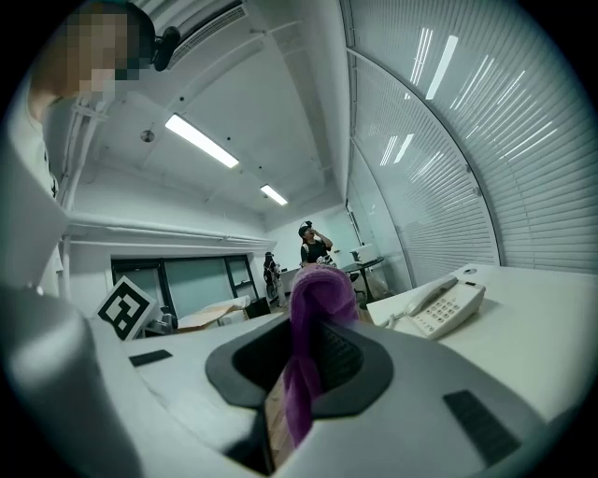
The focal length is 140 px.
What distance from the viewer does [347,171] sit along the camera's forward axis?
97.24 inches

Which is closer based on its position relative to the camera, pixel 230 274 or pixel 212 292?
pixel 212 292

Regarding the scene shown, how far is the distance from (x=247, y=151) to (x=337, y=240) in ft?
11.63

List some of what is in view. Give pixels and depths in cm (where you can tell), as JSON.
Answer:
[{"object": "cloth", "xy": [304, 310], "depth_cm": 9.4}, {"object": "telephone", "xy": [442, 306]}]

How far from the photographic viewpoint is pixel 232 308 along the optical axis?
6.060ft

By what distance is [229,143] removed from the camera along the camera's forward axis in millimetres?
2122

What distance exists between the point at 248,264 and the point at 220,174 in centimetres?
274.7

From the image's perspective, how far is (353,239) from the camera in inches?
173.13

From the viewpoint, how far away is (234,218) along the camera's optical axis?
380.1 cm

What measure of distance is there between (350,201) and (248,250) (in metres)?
3.14

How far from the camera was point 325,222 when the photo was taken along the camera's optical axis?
15.354 feet

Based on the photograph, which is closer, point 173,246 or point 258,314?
point 173,246

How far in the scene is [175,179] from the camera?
217.6cm

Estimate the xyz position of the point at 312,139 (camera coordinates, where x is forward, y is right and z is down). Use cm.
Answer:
(258.5, 24.1, -219.9)

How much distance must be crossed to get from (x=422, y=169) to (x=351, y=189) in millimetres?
2311

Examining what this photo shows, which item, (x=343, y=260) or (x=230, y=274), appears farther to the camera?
(x=343, y=260)

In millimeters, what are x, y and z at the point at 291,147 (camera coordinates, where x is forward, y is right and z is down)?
(2765, -223, -2137)

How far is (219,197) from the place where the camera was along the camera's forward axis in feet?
11.00
